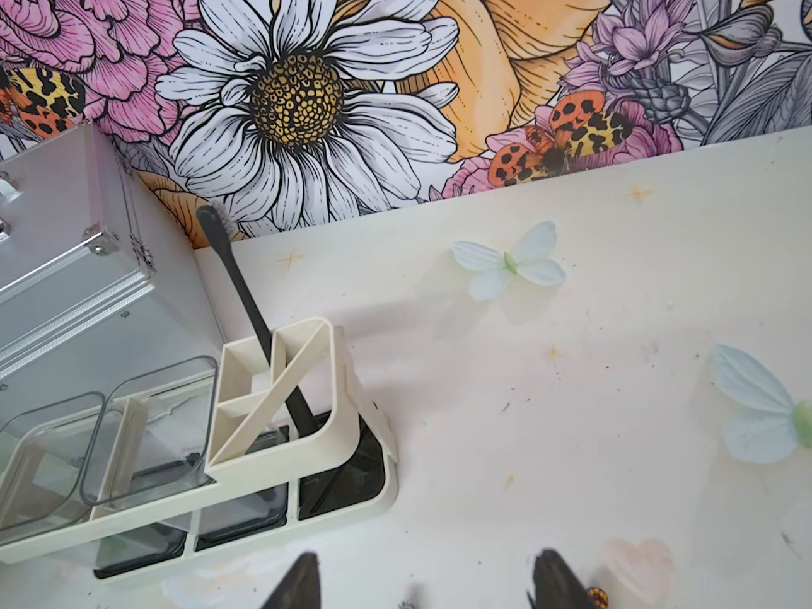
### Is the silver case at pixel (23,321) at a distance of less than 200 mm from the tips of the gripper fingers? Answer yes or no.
No.

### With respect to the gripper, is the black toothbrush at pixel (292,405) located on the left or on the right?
left

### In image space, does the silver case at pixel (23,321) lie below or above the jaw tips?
Above.

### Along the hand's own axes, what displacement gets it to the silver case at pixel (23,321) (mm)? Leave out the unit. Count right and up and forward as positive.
[-282, -40, 199]

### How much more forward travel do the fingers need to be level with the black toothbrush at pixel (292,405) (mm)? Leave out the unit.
143

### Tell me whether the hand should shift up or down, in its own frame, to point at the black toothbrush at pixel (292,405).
down

